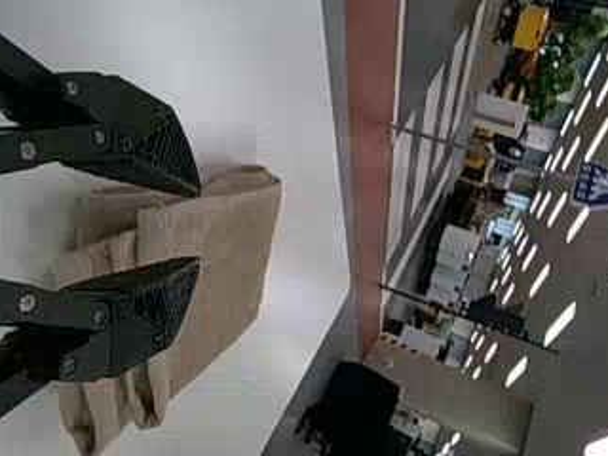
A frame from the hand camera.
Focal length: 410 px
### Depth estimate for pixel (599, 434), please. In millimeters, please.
3724 millimeters

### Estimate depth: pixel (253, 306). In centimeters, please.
44.3 centimeters

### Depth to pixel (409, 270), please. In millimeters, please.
7409 millimeters

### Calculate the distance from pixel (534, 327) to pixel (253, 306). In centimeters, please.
720.7 centimeters

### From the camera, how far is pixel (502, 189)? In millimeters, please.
9053 millimeters

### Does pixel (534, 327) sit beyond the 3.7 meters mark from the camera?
Yes

